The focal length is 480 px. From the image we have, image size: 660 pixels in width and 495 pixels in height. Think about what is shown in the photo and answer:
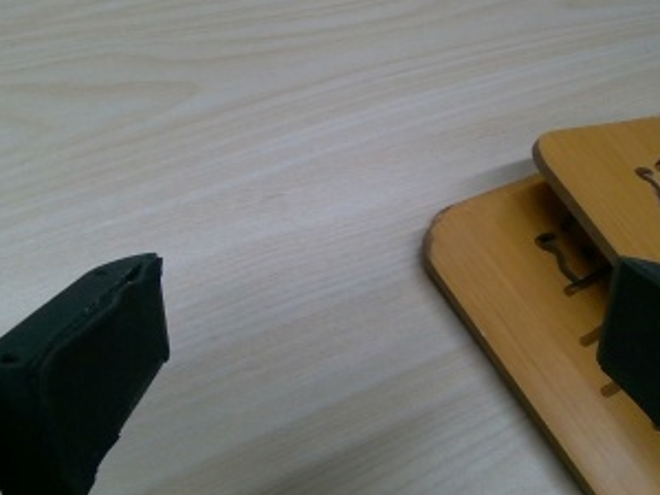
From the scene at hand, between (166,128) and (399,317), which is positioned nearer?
(399,317)

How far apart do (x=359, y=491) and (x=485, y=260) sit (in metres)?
0.082

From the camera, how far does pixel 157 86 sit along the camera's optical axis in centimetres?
18.7

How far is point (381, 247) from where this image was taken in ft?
0.545

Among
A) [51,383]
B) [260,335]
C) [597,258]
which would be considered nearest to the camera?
[51,383]

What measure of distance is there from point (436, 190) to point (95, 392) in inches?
5.56

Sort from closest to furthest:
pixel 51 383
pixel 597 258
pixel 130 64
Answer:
pixel 51 383, pixel 597 258, pixel 130 64

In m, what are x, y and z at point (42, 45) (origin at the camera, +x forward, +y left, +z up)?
(0.190, 0.113, 0.080)

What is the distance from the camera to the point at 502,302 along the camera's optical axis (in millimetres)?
153

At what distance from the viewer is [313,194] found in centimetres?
17.3

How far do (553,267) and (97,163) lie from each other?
0.530 feet

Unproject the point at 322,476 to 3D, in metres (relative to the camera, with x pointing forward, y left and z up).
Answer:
(0.129, 0.002, -0.062)

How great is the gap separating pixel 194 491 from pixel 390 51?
0.188m

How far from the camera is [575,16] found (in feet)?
0.818

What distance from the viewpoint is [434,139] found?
0.193 m

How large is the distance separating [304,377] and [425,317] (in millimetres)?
44

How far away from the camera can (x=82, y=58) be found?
0.190m

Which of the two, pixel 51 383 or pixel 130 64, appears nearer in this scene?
pixel 51 383

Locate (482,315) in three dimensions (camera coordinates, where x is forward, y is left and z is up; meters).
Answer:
(0.149, -0.048, -0.022)

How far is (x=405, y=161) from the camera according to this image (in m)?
0.186

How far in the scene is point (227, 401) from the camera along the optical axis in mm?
136

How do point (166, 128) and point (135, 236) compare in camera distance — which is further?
point (166, 128)

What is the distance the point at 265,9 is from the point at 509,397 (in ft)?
0.624
